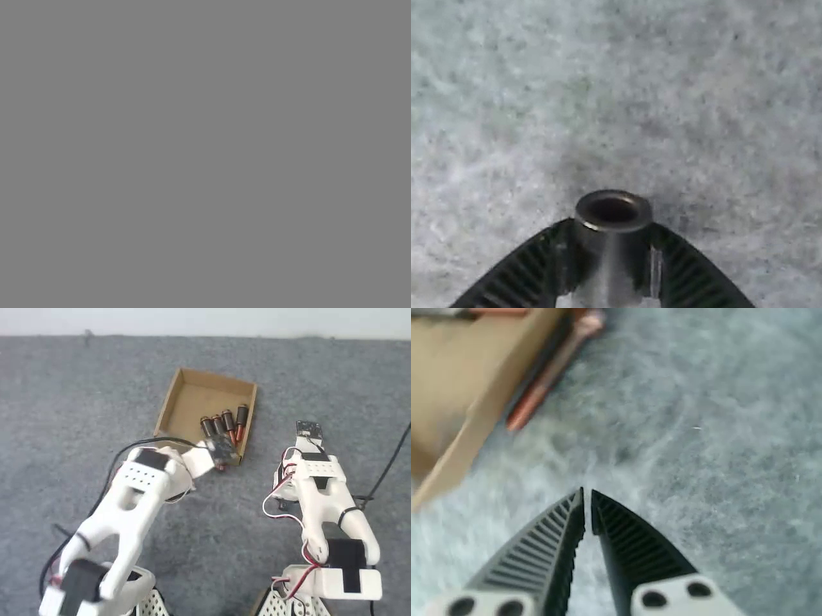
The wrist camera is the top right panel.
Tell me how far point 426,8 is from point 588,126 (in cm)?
4.4

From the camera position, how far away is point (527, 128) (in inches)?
4.55

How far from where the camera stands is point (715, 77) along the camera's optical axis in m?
0.108

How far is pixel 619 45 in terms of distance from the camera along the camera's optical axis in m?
0.107

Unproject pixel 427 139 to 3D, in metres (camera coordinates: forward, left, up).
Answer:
(0.118, 0.046, 0.004)

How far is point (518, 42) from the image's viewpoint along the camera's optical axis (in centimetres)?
10.8

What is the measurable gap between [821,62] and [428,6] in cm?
8.6

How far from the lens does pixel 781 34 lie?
10.3 centimetres

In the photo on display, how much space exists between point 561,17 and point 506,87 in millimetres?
21

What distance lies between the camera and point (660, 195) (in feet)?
0.395

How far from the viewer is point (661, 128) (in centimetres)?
11.4

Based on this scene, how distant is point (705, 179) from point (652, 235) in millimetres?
19

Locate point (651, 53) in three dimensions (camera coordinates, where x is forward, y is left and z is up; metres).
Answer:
(0.107, -0.008, 0.022)

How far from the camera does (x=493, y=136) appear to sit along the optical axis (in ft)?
0.384

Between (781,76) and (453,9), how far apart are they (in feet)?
0.241

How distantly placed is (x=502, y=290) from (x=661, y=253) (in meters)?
0.036

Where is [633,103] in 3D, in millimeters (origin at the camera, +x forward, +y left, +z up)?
(112, -4, 12)

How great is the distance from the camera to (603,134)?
0.115m
